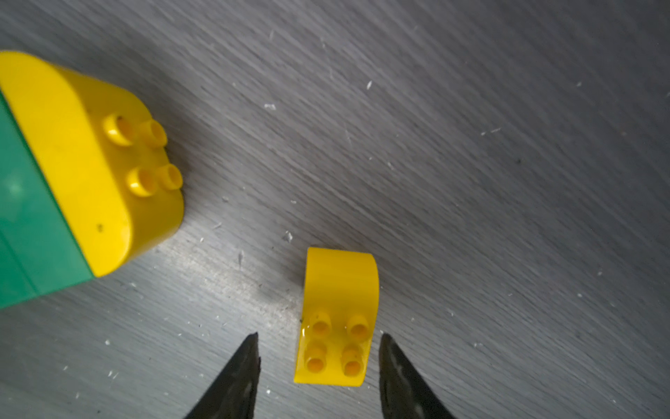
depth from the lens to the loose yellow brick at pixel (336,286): 10 centimetres.
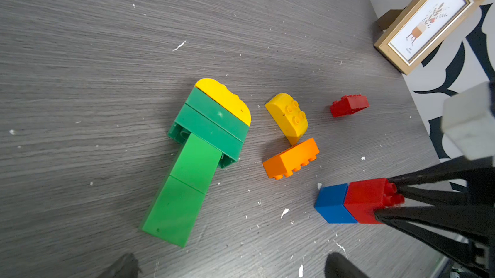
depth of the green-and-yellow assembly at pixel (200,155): 16 centimetres.
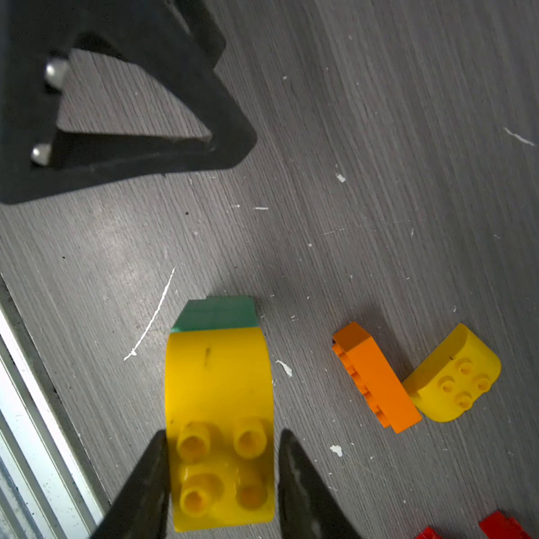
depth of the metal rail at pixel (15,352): 24 centimetres.
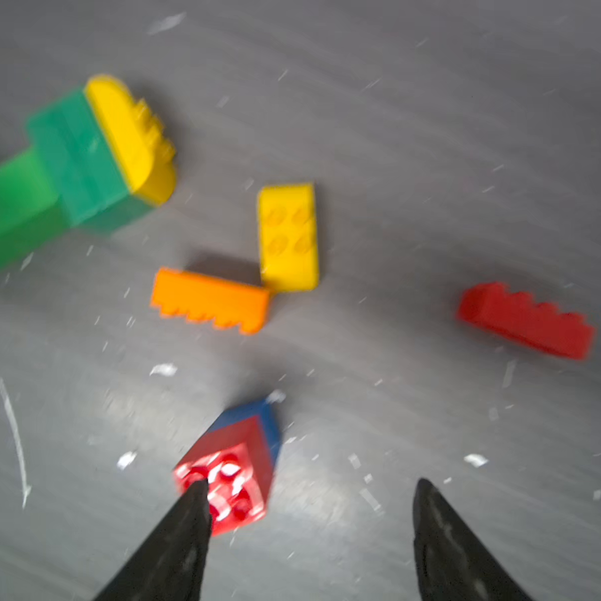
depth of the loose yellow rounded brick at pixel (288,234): 20 centimetres.
